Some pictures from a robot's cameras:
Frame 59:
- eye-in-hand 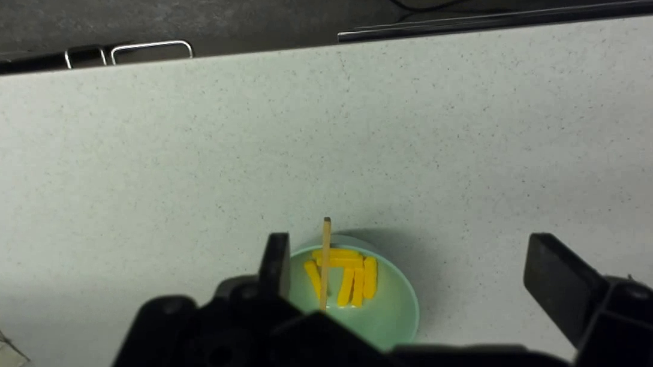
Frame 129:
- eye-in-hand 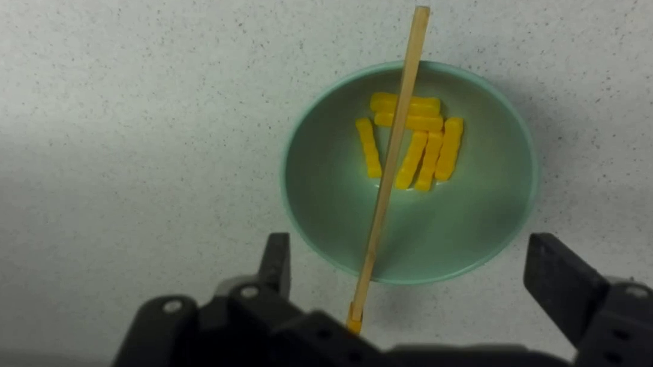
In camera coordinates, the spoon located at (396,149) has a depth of 25.6 cm.
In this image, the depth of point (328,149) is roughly 33.3 cm.
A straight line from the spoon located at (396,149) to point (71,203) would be 35.8 cm long.
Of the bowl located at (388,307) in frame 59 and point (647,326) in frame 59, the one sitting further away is the bowl located at (388,307) in frame 59.
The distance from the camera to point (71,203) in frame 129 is 44.6 cm.
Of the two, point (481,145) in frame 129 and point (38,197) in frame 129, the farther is point (38,197) in frame 129.
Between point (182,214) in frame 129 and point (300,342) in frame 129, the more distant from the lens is point (182,214) in frame 129.
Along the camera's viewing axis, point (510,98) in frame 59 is 43.1 cm out.
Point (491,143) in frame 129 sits 30.6 cm from the camera.
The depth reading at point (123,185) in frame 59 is 49.0 cm.
